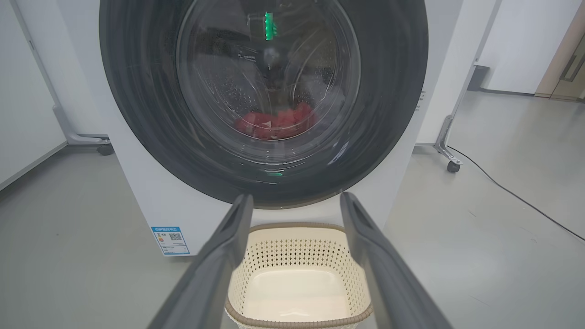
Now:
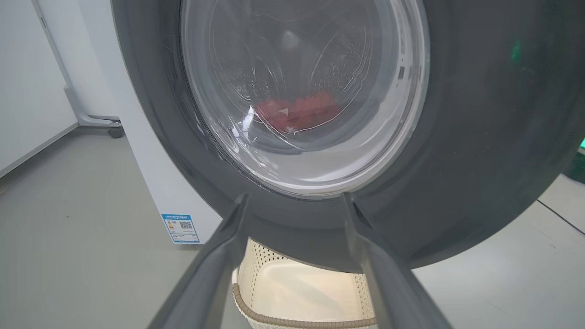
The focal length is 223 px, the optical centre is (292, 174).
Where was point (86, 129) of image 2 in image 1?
[75, 147]
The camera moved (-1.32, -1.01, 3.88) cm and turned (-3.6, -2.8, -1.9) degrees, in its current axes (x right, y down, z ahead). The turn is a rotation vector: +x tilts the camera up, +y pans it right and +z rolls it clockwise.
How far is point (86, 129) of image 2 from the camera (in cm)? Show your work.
Same point in image 1: (75, 147)
Lens distortion: too large to triangulate
Estimated depth ~ 67.2 cm
